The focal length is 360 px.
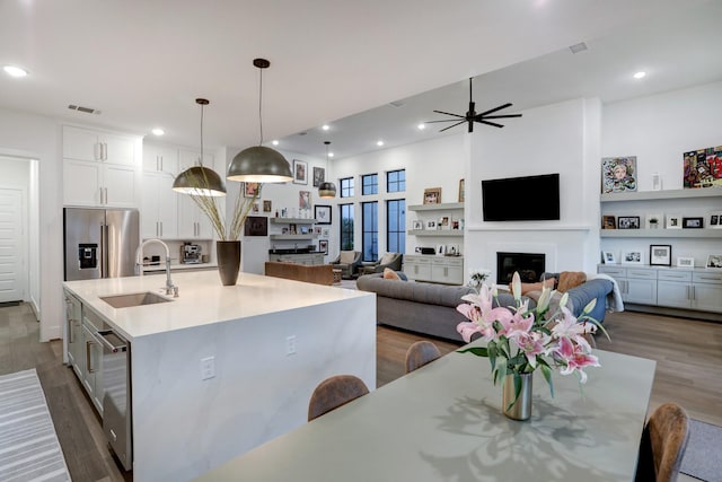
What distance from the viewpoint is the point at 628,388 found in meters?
1.38

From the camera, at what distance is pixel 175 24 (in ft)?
8.50

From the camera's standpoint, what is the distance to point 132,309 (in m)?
2.24

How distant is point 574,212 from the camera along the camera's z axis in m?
6.13

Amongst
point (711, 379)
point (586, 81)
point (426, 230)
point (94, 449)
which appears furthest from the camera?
point (426, 230)

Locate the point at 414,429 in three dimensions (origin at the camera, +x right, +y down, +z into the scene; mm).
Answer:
(163, 573, 1080)

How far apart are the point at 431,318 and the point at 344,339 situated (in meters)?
2.17

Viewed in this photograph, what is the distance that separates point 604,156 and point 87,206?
8.43 m

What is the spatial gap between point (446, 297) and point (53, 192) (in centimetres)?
526

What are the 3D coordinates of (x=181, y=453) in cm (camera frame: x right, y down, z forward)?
(-94, 110, 185)

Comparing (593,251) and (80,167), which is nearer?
(80,167)

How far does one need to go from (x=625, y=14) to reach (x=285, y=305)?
3.10 metres

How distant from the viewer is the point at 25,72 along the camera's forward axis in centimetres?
338

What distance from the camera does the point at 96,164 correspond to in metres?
5.01

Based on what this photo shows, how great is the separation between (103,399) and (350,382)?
75.1 inches

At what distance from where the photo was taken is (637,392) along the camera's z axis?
4.42ft

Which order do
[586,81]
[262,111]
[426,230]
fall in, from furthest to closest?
[426,230] → [586,81] → [262,111]

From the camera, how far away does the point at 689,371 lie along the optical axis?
11.4 feet

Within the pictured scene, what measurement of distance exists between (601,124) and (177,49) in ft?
22.5

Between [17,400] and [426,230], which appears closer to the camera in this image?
[17,400]

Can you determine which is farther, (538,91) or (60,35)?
(538,91)

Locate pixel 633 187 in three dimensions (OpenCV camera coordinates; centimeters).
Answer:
(469, -91, 612)

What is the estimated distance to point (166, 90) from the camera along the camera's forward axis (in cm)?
377
